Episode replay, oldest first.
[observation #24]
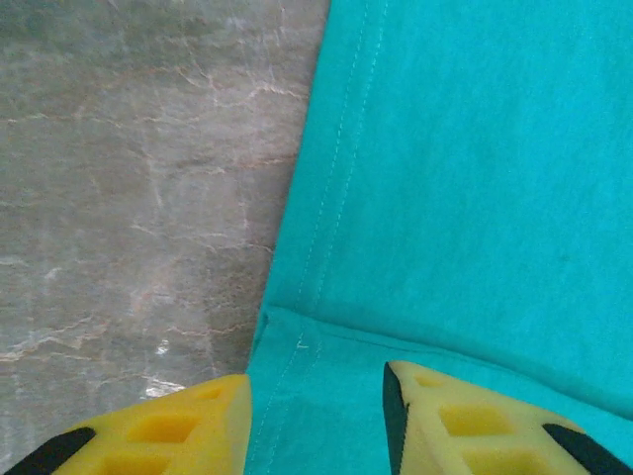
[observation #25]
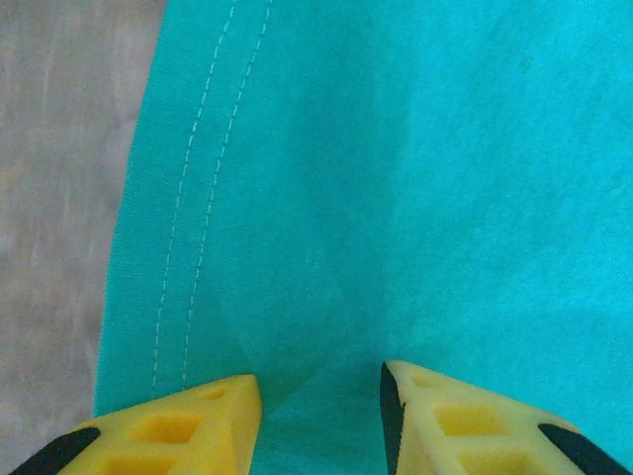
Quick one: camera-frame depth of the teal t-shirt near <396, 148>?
The teal t-shirt near <396, 148> sits about 84 millimeters away.
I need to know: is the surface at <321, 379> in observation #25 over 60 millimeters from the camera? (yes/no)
yes
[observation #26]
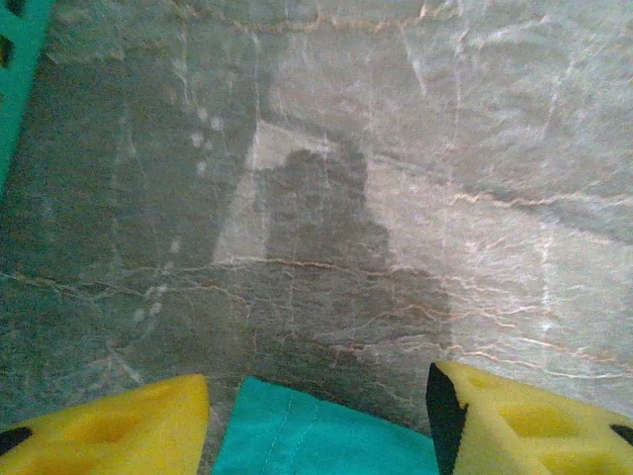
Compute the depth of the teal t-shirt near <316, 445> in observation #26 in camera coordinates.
Maybe 107 millimeters.
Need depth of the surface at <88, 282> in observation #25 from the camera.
Roughly 84 millimeters from the viewpoint.
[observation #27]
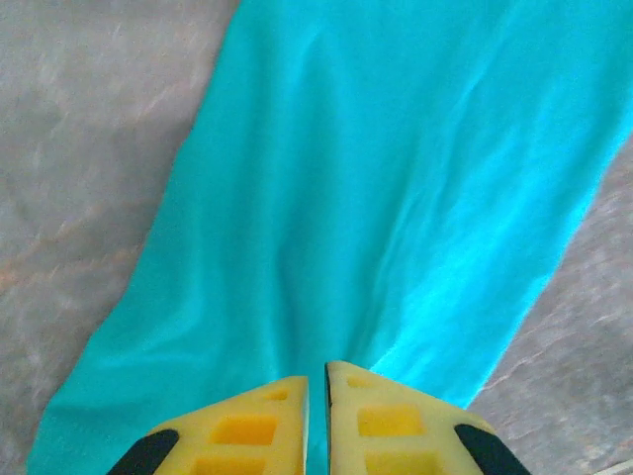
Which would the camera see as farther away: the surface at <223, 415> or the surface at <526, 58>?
I'd go with the surface at <526, 58>.
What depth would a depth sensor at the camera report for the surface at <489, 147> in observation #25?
Roughly 87 millimeters.
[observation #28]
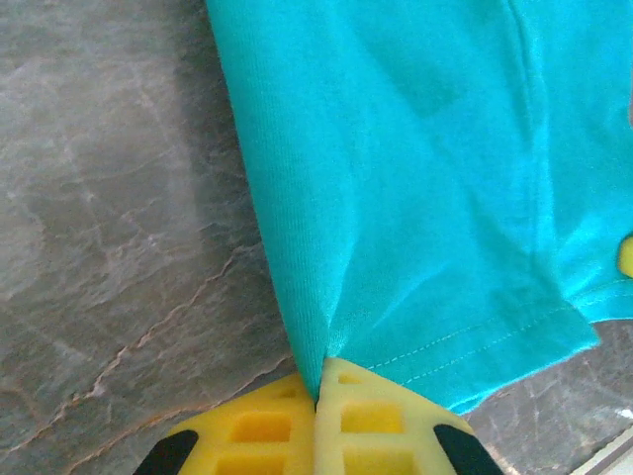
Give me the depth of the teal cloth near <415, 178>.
Depth: 130 millimeters.
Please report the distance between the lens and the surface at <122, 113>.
I'd say 92 millimeters.
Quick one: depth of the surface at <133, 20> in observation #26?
Depth: 96 millimeters.
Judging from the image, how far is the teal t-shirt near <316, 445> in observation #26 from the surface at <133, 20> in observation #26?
Best guess: 121 millimeters.
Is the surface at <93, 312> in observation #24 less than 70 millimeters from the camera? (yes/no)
no
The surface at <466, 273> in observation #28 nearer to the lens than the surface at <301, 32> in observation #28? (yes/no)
no
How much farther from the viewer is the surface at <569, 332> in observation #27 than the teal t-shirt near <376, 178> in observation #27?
About 74 millimeters.
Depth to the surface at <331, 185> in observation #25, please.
Estimated at 84 millimeters.
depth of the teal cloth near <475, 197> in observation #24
That's 132 millimeters.
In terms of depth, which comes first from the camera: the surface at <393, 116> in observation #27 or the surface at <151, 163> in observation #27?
The surface at <151, 163> in observation #27.
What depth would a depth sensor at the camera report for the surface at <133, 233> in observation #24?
About 127 millimeters from the camera.
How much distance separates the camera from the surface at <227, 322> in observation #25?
Close to 87 millimeters.
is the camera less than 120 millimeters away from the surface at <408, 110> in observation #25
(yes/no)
yes
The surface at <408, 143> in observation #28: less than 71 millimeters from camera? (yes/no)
no
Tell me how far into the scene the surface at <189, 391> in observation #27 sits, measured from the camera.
I'd say 154 millimeters.
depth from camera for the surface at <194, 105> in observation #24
The camera is 124 millimeters from the surface at <194, 105> in observation #24.
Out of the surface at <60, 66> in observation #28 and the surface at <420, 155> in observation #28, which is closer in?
Looks like the surface at <60, 66> in observation #28.
